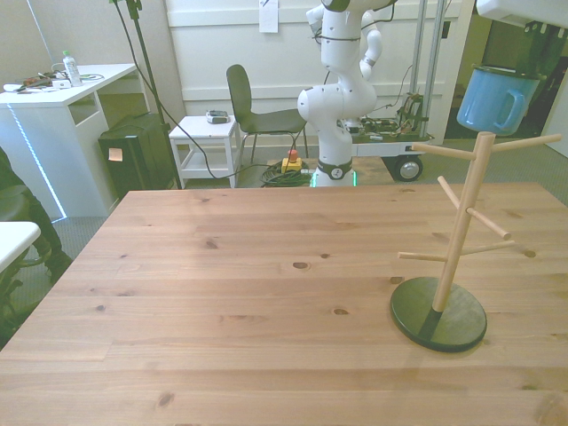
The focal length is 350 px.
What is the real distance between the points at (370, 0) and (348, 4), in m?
0.057
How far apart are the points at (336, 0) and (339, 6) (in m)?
0.019
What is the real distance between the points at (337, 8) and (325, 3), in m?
0.034
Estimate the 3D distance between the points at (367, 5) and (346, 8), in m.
0.055
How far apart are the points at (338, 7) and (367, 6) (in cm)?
8.1
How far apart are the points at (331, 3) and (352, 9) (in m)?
0.064
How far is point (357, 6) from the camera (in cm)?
84.1
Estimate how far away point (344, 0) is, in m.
0.809
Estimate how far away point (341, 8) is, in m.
0.832
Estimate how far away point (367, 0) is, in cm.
83.0
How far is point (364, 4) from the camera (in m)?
0.841
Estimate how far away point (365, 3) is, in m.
0.835
